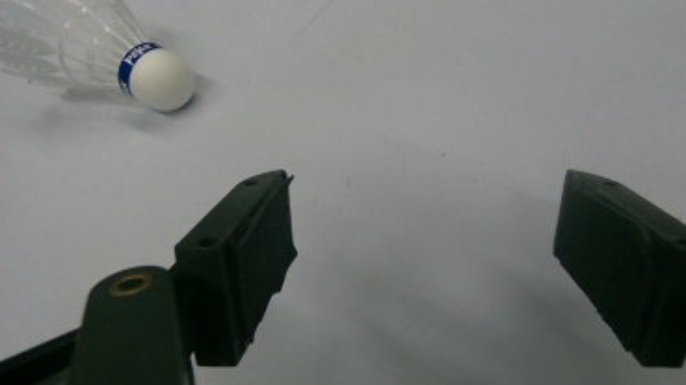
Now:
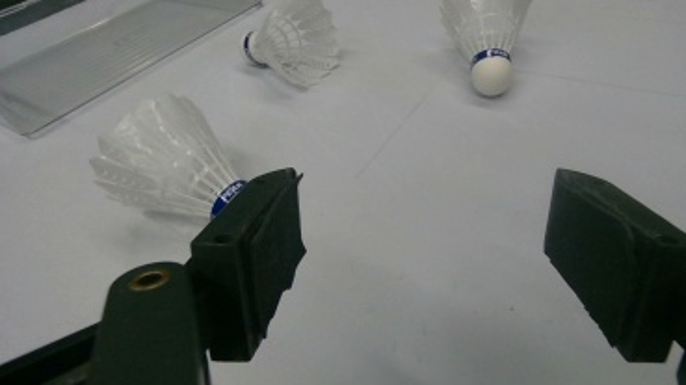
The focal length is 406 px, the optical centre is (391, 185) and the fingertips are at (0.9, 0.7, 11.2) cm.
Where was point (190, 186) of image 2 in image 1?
[90, 50]
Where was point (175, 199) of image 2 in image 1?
[77, 66]
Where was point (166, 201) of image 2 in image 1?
[67, 69]
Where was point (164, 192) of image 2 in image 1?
[62, 57]
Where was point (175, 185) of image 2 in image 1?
[73, 48]
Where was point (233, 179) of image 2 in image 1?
[140, 40]
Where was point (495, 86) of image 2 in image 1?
out of view
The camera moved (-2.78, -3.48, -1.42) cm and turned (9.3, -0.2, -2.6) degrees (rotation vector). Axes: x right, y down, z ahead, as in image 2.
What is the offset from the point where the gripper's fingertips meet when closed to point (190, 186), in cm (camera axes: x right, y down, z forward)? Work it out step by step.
Same point in image 1: (90, 50)
Lens distortion: small
With the camera's turn undone = (90, 50) rotated by (-9.3, 0.2, 2.6) degrees = (109, 108)
Parallax in x = 109 − 190 = -81 px
Pixels from centre = 109 − 391 = -282 px
Depth = (focal length × move right − pixels from centre × move ahead) / parallax = (406 × (-2.78) − (-282) × (-1.42)) / (-81) = (-1128.68 − 400.44) / (-81) = -1529.12 / (-81) = 18.9 cm
Right of the camera = (x − centre x) × depth / focal length = (190 − 391) × 18.9 / 406 = -9.4 cm
Down from the camera = (y − centre y) × depth / focal length = (186 − 185) × 18.9 / 406 = 0.0 cm
From the fingertips = (right, down, depth) − fingertips = (-9.4, 0.0, 18.9) − (0.9, 0.7, 11.2) = (-10.3, -0.7, 7.7) cm
Between the fingers? no
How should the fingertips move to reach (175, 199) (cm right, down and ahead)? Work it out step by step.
Same point in image 1: (77, 66)
Lens distortion: small
With the camera's turn undone = (77, 66) rotated by (-9.3, 0.2, 2.6) degrees = (94, 122)
Parallax in x = 94 − 175 = -81 px
Pixels from centre = 94 − 391 = -297 px
Depth = (focal length × move right − pixels from centre × move ahead) / parallax = (406 × (-2.78) − (-297) × (-1.42)) / (-81) = (-1128.68 − 421.74) / (-81) = -1550.42 / (-81) = 19.1 cm
Right of the camera = (x − centre x) × depth / focal length = (175 − 391) × 19.1 / 406 = -10.2 cm
Down from the camera = (y − centre y) × depth / focal length = (199 − 185) × 19.1 / 406 = 0.7 cm
From the fingertips = (right, down, depth) − fingertips = (-10.2, 0.7, 19.1) − (0.9, 0.7, 11.2) = (-11.1, 0.0, 7.9) cm
Between the fingers? no
